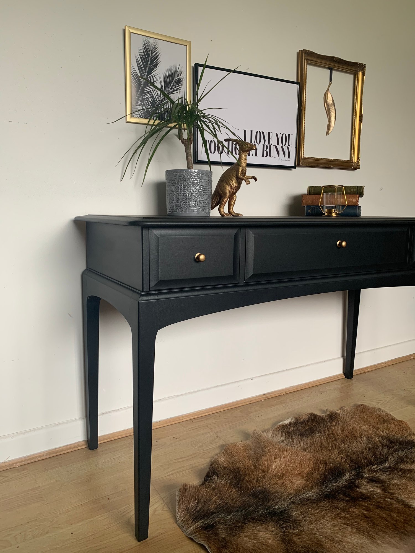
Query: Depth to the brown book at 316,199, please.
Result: About 215.5 centimetres.
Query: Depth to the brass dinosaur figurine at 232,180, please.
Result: About 190.6 centimetres.
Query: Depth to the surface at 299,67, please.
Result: About 224.0 centimetres.
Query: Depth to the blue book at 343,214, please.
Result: About 212.8 centimetres.
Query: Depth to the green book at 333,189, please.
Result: About 213.0 centimetres.
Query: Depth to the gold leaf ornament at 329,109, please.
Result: About 233.9 centimetres.
